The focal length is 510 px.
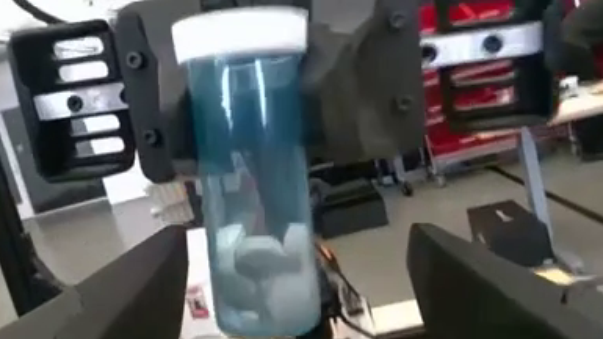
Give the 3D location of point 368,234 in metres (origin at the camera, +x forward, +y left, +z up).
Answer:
(3.770, -0.477, -0.471)

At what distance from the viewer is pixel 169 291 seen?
0.086 metres

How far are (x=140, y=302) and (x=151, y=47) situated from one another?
0.119 m

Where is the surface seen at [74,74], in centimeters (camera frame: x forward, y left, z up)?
(17.2, 8.1, 3.4)

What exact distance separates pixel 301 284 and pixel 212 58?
0.051 metres

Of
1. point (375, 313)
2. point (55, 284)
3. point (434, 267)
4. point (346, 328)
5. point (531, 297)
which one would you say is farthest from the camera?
point (375, 313)

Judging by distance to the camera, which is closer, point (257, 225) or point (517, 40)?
point (257, 225)

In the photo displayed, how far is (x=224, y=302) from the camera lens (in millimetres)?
110

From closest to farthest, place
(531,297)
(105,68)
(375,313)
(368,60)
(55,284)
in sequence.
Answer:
1. (531,297)
2. (368,60)
3. (105,68)
4. (55,284)
5. (375,313)

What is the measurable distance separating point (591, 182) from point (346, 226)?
67.25 inches

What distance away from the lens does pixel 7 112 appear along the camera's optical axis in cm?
482.1

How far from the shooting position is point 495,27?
17.4cm

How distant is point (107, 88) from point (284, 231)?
106 mm

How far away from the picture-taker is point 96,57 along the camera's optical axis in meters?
0.171

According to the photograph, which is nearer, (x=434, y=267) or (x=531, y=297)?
(x=531, y=297)

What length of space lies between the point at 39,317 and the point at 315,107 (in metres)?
0.069

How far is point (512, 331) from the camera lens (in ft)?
0.244

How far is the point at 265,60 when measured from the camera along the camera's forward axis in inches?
4.12

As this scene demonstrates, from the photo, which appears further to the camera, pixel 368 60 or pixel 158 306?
pixel 368 60

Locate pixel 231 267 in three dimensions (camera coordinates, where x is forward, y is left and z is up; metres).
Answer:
(0.108, 0.015, -0.021)

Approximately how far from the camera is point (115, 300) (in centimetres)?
6.8

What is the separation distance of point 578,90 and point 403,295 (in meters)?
1.369

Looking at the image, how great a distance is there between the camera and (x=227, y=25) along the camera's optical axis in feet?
0.333
